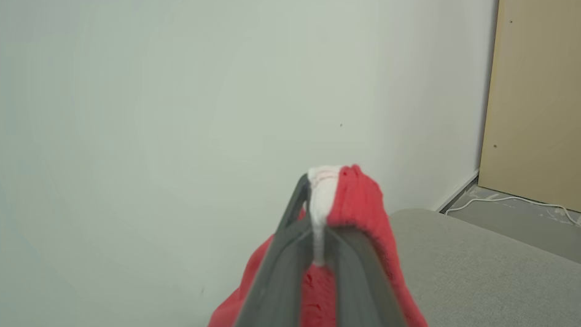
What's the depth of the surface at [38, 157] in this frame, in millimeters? From the viewpoint of this photo, the surface at [38, 157] is 356 mm away.
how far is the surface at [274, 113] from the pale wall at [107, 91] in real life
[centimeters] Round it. As the crow flies, the pale wall at [107, 91] to the surface at [274, 113] is 25 cm.
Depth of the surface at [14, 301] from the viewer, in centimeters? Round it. The surface at [14, 301] is at a depth of 37 cm.
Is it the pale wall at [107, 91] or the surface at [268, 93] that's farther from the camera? Between the pale wall at [107, 91] and the surface at [268, 93], the more distant from the lens is the surface at [268, 93].
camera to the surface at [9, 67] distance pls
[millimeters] The distance from the camera to the surface at [9, 67] is 326 mm.
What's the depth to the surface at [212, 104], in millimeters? In camera coordinates, the surface at [212, 104] has a depth of 462 mm.
